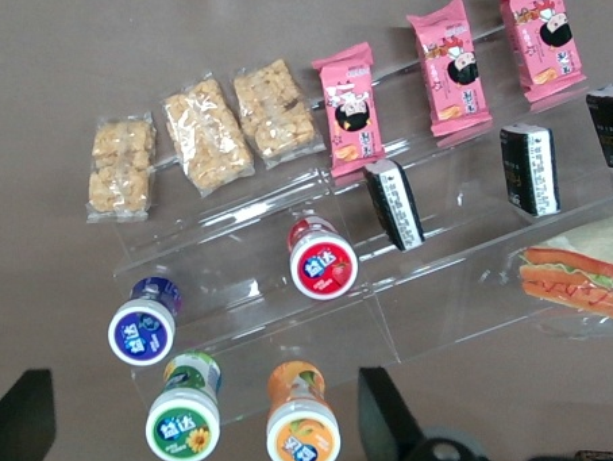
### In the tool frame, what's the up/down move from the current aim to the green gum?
Down by 13.8 cm.

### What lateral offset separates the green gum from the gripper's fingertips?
Left by 3.5 cm.

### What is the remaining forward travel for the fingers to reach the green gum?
21.1 cm.

